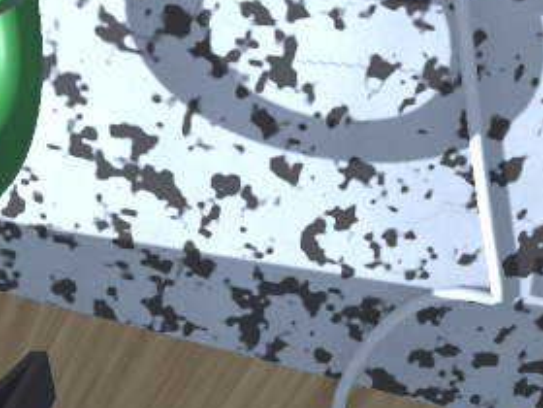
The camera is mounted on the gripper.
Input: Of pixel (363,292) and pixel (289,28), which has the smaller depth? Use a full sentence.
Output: When pixel (363,292) and pixel (289,28) are compared by distance to the camera, the closer is pixel (289,28).
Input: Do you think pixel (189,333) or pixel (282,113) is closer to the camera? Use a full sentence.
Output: For pixel (189,333) versus pixel (282,113), closer to the camera is pixel (282,113).
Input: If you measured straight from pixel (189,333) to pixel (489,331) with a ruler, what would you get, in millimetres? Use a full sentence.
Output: distance from pixel (189,333) to pixel (489,331) is roughly 86 mm
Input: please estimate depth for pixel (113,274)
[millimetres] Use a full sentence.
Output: Looking through the camera, pixel (113,274) is about 202 mm away.
